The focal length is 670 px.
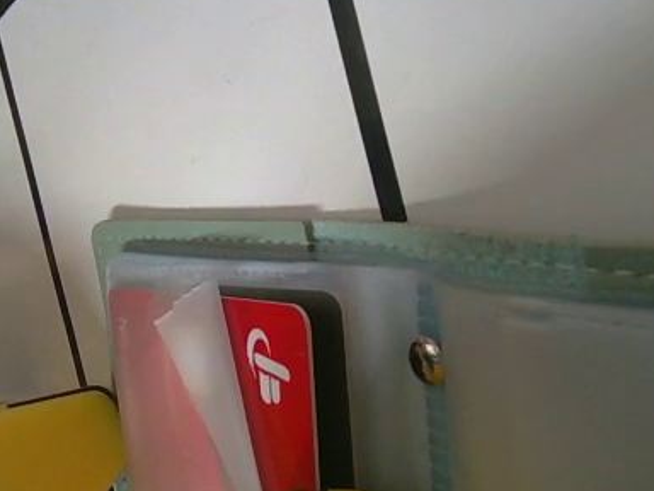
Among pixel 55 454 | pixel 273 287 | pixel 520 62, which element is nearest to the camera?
pixel 520 62

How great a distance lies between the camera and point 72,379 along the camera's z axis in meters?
0.16

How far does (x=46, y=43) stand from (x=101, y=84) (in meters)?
0.02

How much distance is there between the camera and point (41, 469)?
0.12 meters

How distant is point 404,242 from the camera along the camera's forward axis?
88mm

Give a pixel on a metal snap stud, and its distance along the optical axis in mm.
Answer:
(430, 362), 83 mm

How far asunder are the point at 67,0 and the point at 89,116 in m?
0.02

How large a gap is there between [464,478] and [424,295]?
0.02 metres

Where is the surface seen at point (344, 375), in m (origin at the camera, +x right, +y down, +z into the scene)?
(0.002, 0.018, 0.091)

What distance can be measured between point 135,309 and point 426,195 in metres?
0.06

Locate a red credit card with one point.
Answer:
(273, 379)

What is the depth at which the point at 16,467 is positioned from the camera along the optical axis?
113 mm

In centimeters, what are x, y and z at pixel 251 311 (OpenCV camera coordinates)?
(-1.1, 0.9, 9.5)

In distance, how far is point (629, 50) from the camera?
0.07 metres

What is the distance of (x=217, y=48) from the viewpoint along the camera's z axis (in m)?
0.11

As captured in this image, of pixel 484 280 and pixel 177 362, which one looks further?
pixel 177 362

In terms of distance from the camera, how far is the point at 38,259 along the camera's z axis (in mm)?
162

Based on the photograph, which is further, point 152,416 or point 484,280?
point 152,416

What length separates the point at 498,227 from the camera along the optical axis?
0.08 meters
